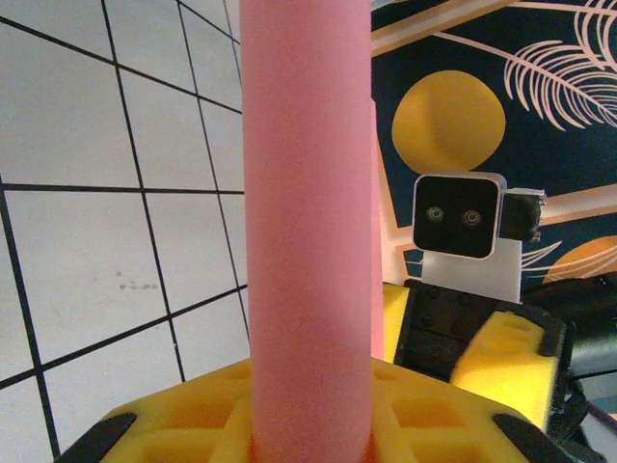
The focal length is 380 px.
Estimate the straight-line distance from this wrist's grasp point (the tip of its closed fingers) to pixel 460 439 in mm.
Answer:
42

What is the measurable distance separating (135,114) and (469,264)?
0.27 metres

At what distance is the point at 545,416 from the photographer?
12.1 centimetres

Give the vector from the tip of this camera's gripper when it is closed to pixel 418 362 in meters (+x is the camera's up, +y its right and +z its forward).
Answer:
(-0.033, 0.058, 0.106)

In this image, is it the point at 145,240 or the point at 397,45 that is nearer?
the point at 145,240

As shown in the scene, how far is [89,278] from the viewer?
239 mm

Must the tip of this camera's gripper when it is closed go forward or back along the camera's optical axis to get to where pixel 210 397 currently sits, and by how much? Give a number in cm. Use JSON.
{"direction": "back", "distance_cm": 2.3}

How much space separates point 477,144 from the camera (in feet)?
2.08

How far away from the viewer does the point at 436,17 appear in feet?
2.10

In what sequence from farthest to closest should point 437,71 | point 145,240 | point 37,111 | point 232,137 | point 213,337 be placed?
point 437,71, point 232,137, point 213,337, point 145,240, point 37,111

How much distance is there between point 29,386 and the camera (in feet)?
0.65

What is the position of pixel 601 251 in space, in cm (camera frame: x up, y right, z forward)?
(-2.7, 45.4, 58.3)

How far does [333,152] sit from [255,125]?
1.1 centimetres

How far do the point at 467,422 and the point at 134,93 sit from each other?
32.9 cm

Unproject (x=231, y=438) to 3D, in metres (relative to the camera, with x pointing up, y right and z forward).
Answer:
(-0.031, -0.011, 0.057)

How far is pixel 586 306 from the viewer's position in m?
0.23

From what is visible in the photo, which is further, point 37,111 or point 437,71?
point 437,71

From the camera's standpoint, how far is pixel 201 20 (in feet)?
1.39

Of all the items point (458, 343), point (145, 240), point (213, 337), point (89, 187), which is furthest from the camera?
point (213, 337)

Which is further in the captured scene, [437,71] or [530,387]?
[437,71]

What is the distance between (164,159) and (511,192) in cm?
26.5

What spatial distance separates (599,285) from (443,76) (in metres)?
0.51

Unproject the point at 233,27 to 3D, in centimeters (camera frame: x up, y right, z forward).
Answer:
(26.8, -9.5, 49.2)

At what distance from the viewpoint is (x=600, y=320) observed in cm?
22.5

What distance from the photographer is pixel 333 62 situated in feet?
0.17

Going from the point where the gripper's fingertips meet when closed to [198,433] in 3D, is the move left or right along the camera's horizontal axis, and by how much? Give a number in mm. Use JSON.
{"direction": "left", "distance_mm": 18}

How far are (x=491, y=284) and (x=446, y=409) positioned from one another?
0.492 feet
